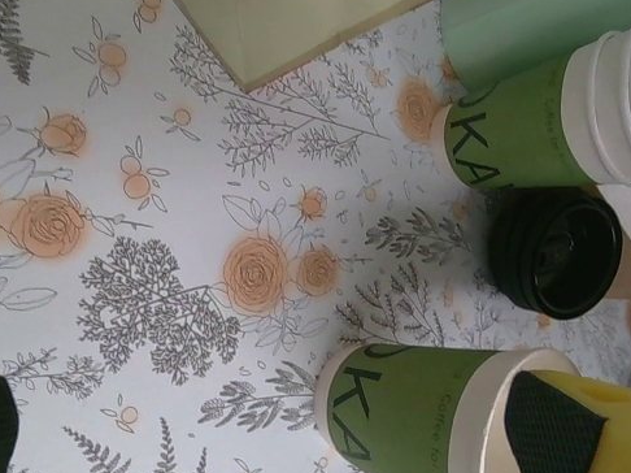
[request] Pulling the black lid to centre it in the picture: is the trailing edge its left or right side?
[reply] Right.
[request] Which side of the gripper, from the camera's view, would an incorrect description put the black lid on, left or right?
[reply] Left.
